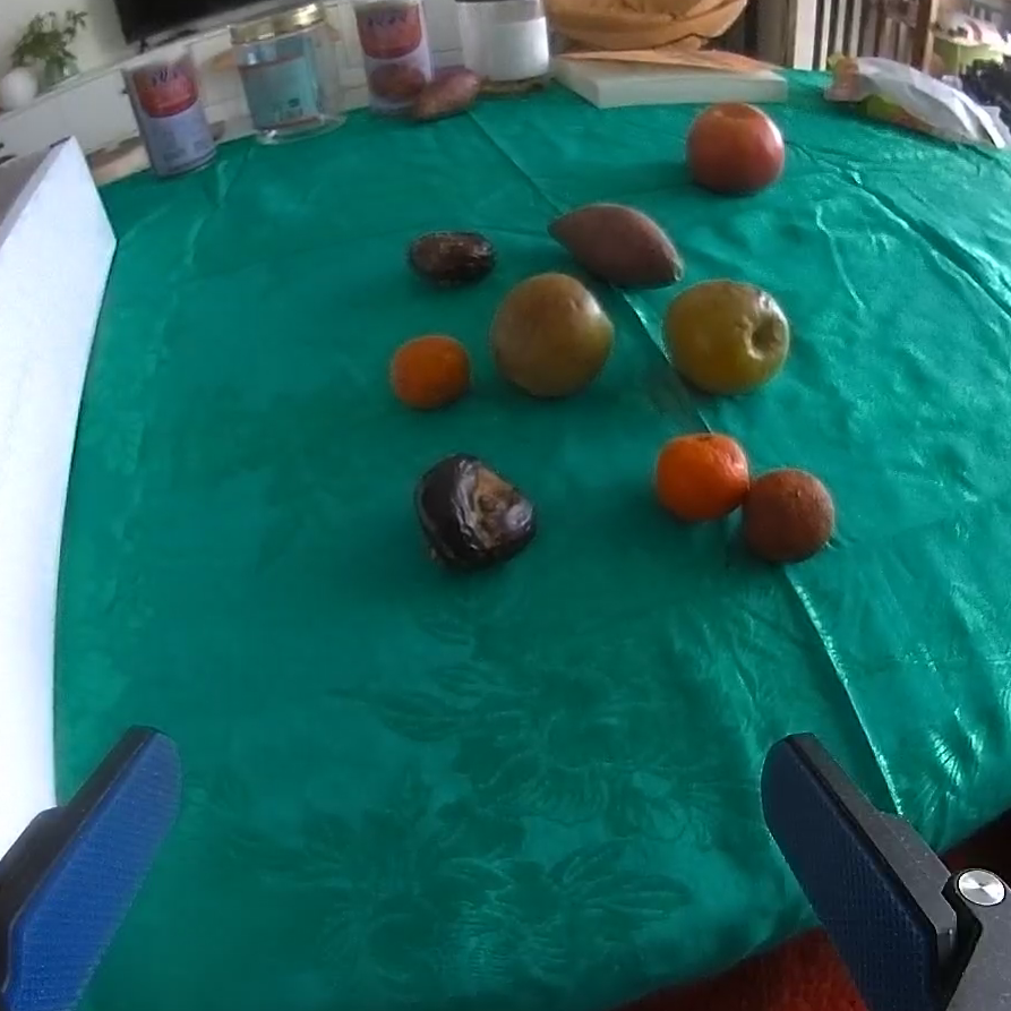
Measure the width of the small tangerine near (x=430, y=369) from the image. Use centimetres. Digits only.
3.3
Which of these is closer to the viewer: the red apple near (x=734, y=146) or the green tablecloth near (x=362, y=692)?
green tablecloth
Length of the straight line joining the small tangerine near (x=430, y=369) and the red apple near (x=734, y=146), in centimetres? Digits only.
27.4
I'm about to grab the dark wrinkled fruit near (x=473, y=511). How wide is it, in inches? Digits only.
1.5
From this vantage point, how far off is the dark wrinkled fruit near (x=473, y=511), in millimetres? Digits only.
220
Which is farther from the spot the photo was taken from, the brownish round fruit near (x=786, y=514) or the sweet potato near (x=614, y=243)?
sweet potato
